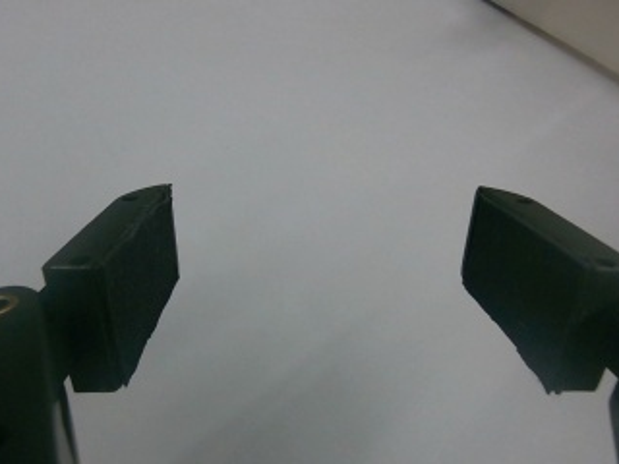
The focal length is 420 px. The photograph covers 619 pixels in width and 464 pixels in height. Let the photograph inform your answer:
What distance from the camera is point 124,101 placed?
0.769 ft

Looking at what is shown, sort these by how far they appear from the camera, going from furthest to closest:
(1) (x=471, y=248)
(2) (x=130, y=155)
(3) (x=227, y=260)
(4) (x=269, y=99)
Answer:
(4) (x=269, y=99), (2) (x=130, y=155), (3) (x=227, y=260), (1) (x=471, y=248)

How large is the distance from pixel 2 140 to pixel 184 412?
0.167m

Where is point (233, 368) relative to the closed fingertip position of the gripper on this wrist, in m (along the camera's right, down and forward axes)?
(-0.030, 0.056, 0.048)

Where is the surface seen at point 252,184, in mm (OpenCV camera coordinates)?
(-29, -24, 212)

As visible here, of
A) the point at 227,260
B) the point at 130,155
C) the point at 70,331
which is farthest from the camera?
the point at 130,155

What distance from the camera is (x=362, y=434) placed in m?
0.150

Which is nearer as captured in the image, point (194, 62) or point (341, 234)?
point (341, 234)

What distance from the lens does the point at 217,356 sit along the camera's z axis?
0.518 ft

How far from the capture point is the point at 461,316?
7.31 inches

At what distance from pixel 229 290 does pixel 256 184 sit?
6.2cm

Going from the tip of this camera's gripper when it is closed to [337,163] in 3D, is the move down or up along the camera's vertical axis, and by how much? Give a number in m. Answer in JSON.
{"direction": "up", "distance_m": 0.033}

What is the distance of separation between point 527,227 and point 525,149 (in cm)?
20.2

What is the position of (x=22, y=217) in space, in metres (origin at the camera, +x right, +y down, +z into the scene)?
(-0.127, -0.006, 0.180)

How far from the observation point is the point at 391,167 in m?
0.235

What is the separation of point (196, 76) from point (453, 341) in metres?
0.209

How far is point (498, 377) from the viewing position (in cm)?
17.1

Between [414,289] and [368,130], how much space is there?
4.18 inches

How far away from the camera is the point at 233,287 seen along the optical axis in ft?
0.577

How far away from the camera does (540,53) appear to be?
341 millimetres

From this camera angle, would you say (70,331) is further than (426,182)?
No

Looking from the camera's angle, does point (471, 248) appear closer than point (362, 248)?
Yes

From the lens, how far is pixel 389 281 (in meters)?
0.191

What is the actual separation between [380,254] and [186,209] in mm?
93

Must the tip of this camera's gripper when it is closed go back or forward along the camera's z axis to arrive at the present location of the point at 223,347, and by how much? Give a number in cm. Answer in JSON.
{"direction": "forward", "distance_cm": 5.3}

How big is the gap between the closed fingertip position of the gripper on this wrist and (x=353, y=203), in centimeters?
10.9

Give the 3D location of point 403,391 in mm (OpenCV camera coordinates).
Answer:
(36, 61, 162)
